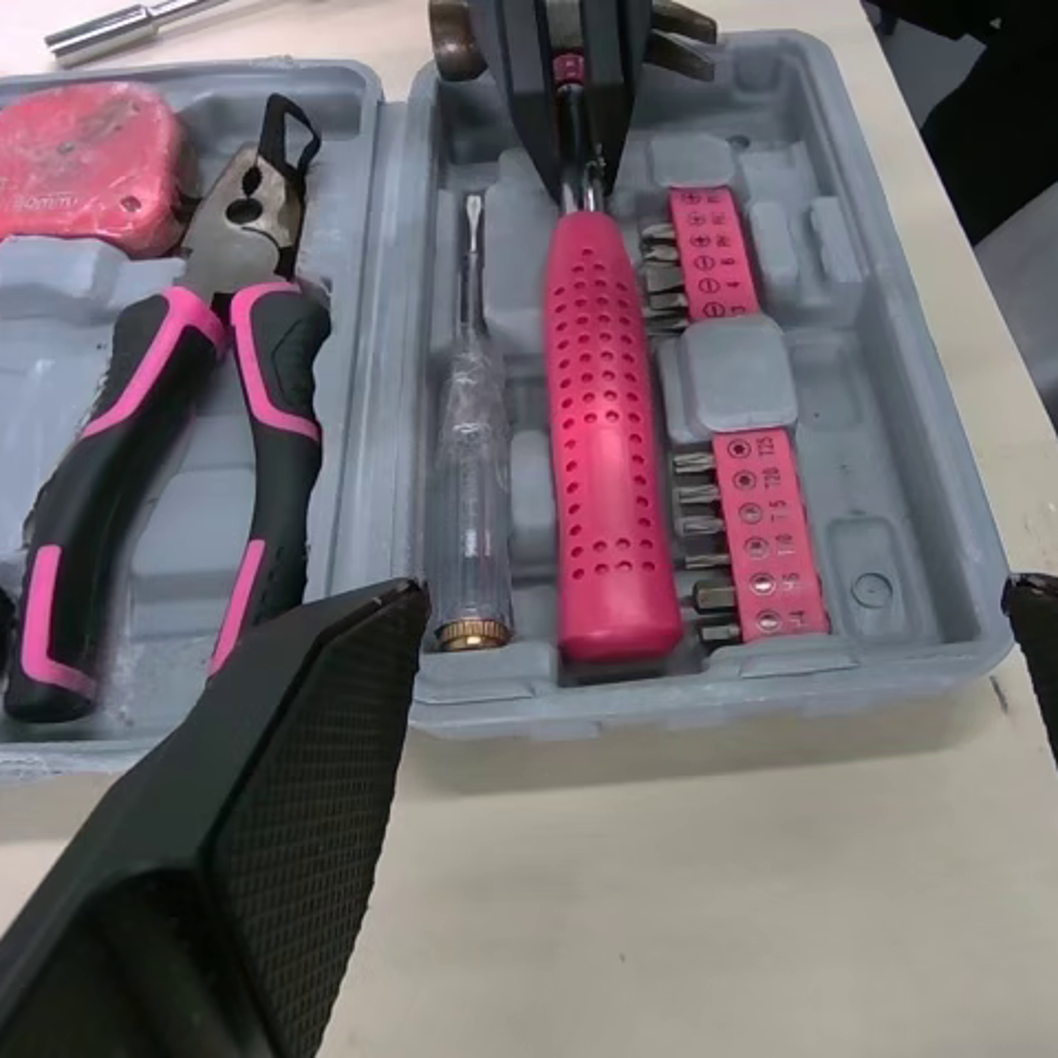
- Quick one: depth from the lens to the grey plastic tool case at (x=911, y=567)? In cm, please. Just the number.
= 17.7
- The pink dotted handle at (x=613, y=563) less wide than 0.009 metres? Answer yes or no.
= no
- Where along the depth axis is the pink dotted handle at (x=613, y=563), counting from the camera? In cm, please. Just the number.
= 16.7
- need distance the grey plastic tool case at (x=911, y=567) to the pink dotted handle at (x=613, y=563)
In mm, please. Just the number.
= 61
